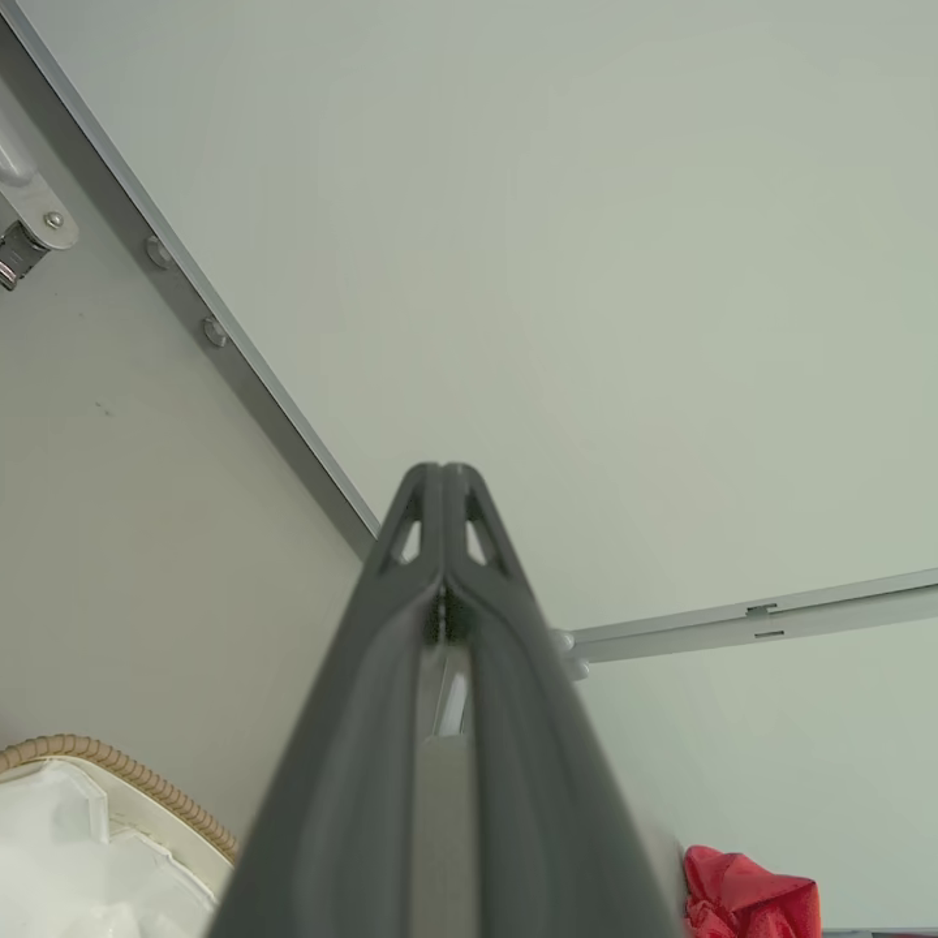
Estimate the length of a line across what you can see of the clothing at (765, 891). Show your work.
Real span ~ 11.2 cm
Endpoints: (688, 891), (817, 891)
Apparent span = 817 - 688 = 129 px
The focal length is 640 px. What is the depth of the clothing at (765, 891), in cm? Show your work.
Depth = focal length * real span / apparent span = 640 * 11.2 / 129 = 55.6 cm
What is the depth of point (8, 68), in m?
0.530
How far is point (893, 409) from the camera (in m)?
0.596
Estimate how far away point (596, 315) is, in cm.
60.0
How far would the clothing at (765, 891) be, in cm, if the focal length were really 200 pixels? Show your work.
Depth = focal length * real span / apparent span = 200 * 11.2 / 129 = 17.4 cm
